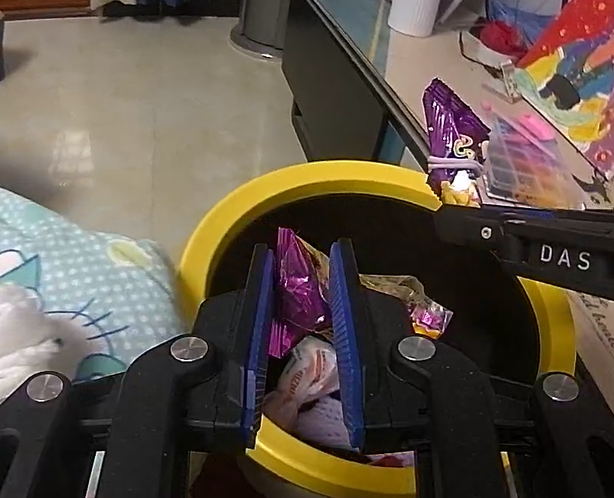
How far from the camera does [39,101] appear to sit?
123.6 cm

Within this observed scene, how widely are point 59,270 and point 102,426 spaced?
0.16 m

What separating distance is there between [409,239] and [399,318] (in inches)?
12.41

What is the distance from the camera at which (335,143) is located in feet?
3.01

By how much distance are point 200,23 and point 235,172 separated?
1.04 metres

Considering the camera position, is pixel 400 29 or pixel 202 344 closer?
pixel 202 344

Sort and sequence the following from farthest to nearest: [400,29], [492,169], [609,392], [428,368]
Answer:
1. [400,29]
2. [492,169]
3. [609,392]
4. [428,368]

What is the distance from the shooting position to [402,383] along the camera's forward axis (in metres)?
0.08

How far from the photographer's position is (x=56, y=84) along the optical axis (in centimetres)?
131.6

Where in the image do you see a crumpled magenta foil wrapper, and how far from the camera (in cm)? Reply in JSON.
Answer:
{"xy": [298, 282], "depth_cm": 12.2}

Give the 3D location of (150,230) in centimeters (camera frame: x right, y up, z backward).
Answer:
(-33.8, 3.2, -97.5)

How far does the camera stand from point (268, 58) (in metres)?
1.65

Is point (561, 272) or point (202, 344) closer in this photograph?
point (202, 344)

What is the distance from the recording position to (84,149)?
112.1 cm

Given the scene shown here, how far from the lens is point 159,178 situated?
109.4 centimetres

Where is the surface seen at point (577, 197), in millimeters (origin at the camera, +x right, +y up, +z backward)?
(345, 50, -527)

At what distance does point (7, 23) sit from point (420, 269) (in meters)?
2.12

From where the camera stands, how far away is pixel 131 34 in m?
1.65

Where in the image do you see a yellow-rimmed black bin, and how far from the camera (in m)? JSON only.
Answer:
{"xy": [222, 229], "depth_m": 0.313}
